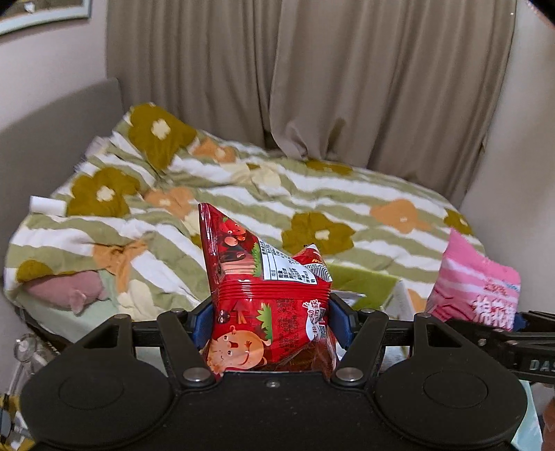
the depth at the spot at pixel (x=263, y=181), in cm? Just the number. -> 99.9
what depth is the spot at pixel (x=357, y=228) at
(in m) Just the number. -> 0.894
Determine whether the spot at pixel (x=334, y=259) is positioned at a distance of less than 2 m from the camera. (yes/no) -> Yes.
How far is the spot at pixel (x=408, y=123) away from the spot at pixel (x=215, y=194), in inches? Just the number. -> 41.7
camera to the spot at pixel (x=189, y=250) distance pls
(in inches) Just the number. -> 26.4
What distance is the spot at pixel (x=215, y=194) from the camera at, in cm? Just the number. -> 94.3
